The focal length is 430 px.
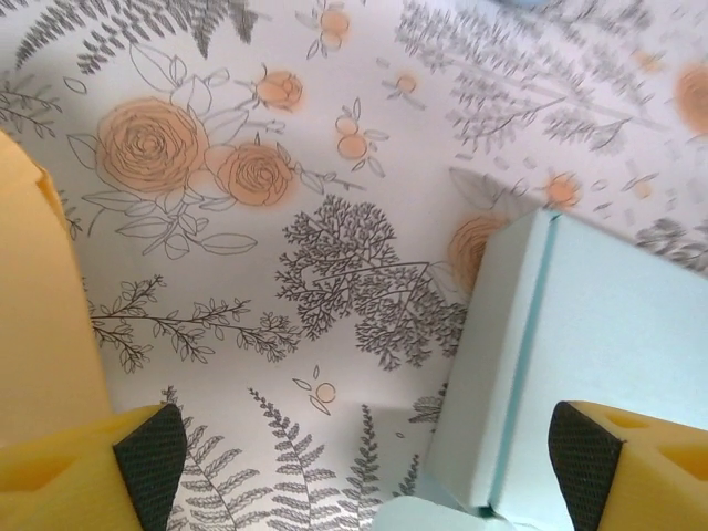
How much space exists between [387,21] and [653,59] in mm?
156

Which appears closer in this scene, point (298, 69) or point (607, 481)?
point (607, 481)

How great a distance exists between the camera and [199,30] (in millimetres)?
180

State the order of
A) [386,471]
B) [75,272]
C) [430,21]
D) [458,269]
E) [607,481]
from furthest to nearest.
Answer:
[430,21], [458,269], [386,471], [75,272], [607,481]

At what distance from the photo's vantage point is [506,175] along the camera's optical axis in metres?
0.202

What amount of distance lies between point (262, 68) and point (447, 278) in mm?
120

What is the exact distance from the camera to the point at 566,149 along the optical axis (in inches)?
8.38

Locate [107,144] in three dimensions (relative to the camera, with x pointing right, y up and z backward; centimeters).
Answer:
(-9.5, 4.6, -16.3)

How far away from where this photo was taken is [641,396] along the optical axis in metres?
0.152

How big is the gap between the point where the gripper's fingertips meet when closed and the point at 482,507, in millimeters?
70

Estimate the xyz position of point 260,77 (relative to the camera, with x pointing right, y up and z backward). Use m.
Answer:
(-0.041, 0.080, -0.182)

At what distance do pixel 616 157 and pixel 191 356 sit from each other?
0.728 feet

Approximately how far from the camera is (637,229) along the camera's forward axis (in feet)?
0.701

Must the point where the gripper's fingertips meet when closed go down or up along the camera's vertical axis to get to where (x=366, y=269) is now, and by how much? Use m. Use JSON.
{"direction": "up", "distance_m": 0.033}

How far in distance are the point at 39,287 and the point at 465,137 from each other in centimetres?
17.5

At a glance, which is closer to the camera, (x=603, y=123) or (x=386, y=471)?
(x=386, y=471)

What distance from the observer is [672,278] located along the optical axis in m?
0.164

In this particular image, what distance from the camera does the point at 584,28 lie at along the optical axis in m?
0.231

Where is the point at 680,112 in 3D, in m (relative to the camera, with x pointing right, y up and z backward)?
(0.179, 0.085, -0.236)

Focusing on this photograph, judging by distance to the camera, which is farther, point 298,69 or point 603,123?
point 603,123

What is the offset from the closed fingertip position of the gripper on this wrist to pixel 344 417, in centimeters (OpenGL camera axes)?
(-0.7, -2.3, -7.0)

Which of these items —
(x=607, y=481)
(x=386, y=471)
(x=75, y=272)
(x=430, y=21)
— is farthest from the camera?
(x=430, y=21)

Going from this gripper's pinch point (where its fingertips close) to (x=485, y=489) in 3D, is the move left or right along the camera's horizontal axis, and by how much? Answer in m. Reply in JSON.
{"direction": "right", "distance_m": 0.038}

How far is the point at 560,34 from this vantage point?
227 mm

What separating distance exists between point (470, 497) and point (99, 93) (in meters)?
0.197

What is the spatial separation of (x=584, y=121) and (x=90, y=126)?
0.743ft

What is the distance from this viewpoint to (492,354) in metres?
0.150
